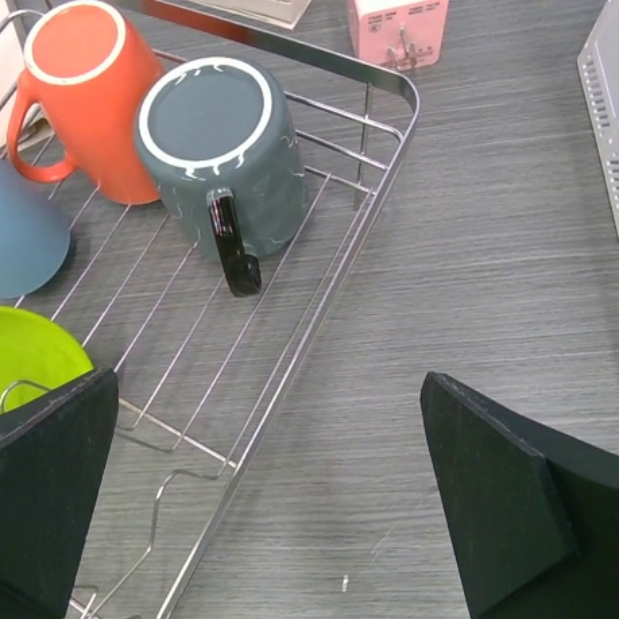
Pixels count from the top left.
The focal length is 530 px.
Viewed from the camera, which direction does the orange mug seen at (93, 68) move if it trades places with the dark grey mug seen at (213, 134): right or left?

Right

To touch the dark grey mug seen at (213, 134) and then the orange mug seen at (93, 68), should the gripper travel to the left or right?

Left

